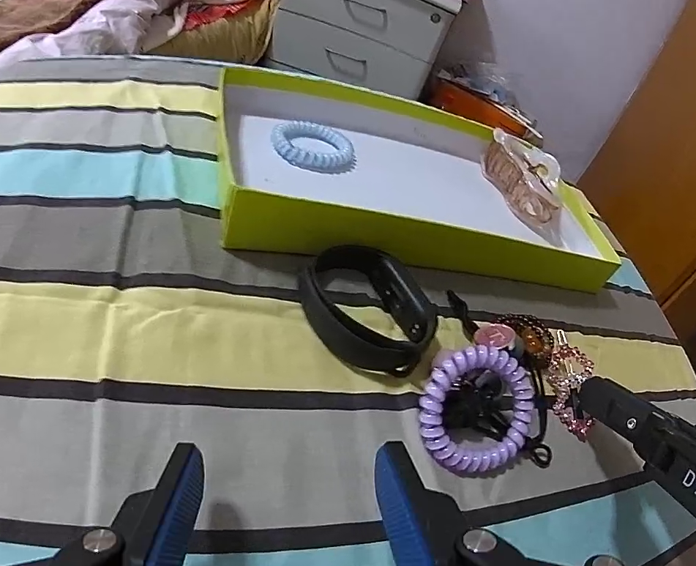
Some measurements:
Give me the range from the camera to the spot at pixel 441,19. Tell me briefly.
Depth: 86.7 centimetres.
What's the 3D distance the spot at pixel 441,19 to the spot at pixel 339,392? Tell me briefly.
Straight line: 96.6 centimetres.
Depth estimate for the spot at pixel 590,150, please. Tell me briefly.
Close to 136.5 centimetres.
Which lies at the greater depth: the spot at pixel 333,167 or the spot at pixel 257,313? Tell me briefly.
the spot at pixel 333,167
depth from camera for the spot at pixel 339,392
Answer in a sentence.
It's 17.2 centimetres away.
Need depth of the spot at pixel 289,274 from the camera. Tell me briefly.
About 20.5 centimetres from the camera.
